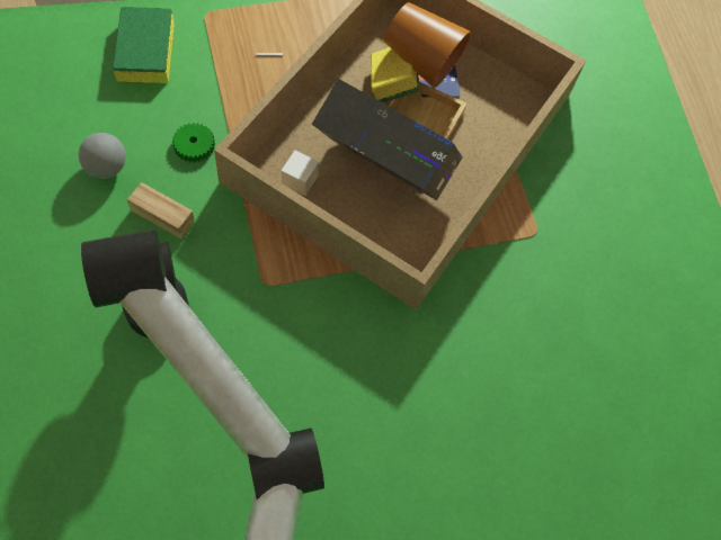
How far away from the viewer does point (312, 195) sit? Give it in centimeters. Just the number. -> 109.7
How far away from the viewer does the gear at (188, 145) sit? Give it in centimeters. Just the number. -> 110.4
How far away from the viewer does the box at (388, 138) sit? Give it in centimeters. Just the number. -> 101.7
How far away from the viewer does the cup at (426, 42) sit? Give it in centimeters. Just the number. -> 108.5
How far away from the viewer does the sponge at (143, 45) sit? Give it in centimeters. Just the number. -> 114.7
